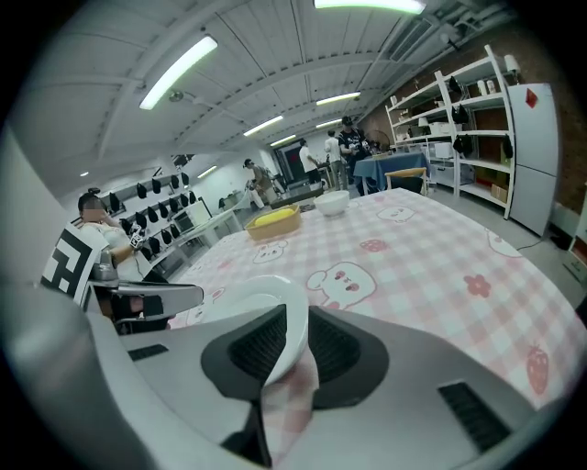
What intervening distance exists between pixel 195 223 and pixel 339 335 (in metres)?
1.934

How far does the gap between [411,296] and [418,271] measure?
0.042 m

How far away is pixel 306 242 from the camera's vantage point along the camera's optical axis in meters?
0.299

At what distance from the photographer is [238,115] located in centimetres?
304.1

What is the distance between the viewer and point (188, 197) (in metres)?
2.530

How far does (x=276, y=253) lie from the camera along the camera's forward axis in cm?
30.0

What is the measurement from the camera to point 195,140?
3.142 meters

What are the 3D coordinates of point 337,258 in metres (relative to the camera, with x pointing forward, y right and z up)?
(0.221, 0.066, -0.032)

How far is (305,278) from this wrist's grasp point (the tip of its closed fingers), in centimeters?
10.1

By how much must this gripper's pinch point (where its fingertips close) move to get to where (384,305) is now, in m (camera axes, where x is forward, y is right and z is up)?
(0.018, 0.101, -0.017)

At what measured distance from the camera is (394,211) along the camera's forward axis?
0.925ft

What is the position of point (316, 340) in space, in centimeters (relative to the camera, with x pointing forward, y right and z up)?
(8.7, 1.5, -7.4)

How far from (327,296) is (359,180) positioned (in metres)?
2.642

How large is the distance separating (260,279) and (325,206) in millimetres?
248

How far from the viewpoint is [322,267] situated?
214 millimetres

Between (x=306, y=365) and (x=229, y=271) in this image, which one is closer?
(x=306, y=365)

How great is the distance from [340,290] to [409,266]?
3.85 inches

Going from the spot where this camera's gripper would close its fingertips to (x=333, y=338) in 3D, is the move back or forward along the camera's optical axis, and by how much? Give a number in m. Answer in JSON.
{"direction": "back", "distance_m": 0.035}

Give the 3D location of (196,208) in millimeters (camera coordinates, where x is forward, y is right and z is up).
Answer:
(1532, -1274, 387)

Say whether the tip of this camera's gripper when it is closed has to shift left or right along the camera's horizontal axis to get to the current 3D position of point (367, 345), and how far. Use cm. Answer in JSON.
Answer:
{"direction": "right", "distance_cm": 4.0}

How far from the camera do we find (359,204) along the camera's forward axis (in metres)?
0.389

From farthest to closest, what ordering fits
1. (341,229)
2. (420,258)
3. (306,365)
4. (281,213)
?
(281,213) > (341,229) > (420,258) > (306,365)

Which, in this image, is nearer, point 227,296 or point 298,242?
point 227,296

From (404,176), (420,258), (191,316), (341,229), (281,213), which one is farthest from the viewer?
(404,176)

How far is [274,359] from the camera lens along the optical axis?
0.083 m

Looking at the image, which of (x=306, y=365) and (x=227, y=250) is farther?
(x=227, y=250)

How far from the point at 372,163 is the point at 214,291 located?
6.057ft
